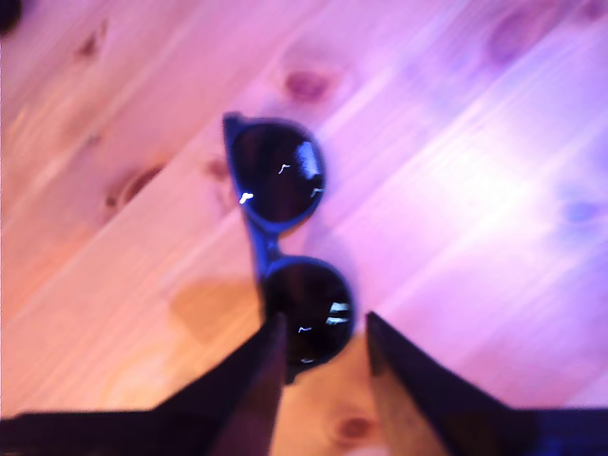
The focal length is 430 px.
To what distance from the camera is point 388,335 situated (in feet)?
0.370

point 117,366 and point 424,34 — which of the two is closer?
point 424,34

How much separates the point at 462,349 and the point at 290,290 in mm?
92

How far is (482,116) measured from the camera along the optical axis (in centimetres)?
22.1

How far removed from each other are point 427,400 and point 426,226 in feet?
0.495

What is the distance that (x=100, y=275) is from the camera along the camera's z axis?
0.255 m

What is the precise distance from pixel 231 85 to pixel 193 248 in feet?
0.312

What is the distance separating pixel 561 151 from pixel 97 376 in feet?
0.926

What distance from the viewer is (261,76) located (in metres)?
0.242

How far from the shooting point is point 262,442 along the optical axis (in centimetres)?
10.3

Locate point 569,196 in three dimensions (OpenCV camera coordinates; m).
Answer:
(0.127, -0.018, 0.212)

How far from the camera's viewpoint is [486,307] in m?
0.217

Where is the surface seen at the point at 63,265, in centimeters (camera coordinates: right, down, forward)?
(-14.9, 1.9, 26.0)

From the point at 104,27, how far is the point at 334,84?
0.481 ft

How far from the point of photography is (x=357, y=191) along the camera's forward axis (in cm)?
23.0

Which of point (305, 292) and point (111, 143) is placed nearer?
point (305, 292)

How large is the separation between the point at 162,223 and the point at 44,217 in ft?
0.256

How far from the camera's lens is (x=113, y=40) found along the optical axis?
0.259 m

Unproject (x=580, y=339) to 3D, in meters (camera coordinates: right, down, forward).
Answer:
(0.130, 0.051, 0.208)

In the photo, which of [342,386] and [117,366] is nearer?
[342,386]

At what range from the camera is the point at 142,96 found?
10.01 inches
